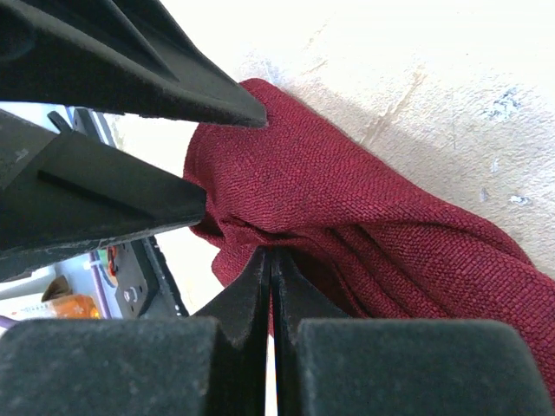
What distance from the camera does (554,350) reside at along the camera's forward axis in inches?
2.97

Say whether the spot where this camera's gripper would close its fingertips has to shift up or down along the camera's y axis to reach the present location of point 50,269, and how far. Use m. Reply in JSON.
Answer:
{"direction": "down", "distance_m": 0.084}

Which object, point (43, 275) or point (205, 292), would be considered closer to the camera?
point (205, 292)

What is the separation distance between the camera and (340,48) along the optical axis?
0.124 meters

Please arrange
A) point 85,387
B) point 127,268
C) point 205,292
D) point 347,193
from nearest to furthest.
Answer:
point 85,387 → point 347,193 → point 205,292 → point 127,268

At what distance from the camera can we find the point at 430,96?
10.3cm

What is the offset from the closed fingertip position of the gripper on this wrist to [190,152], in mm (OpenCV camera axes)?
(-33, -40, 3)

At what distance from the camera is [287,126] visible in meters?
0.124

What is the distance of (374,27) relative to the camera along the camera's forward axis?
113mm

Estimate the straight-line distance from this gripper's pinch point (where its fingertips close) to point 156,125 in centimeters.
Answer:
14.6

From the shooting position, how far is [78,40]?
0.219ft

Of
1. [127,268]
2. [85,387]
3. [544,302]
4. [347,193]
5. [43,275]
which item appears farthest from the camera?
[43,275]

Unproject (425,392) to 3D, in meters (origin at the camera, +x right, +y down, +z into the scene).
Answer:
(0.012, 0.015, 0.030)

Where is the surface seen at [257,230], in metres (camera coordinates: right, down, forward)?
(-0.007, 0.008, 0.129)

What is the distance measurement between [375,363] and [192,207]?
111 millimetres

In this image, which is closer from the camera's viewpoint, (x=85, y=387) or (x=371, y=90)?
(x=85, y=387)

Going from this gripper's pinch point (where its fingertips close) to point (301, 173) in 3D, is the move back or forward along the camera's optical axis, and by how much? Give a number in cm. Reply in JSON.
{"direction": "back", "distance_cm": 3.7}

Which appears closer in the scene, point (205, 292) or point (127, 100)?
point (127, 100)

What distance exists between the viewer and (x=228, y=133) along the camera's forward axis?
13.7 cm

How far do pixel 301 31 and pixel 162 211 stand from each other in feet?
0.264

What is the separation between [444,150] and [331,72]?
0.048m

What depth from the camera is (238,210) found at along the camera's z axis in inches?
5.06

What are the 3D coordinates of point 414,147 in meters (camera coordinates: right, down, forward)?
(0.040, -0.017, 0.110)

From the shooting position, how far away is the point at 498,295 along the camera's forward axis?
0.270 ft

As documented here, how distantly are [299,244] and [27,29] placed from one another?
3.46 inches

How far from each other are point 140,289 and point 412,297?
250 millimetres
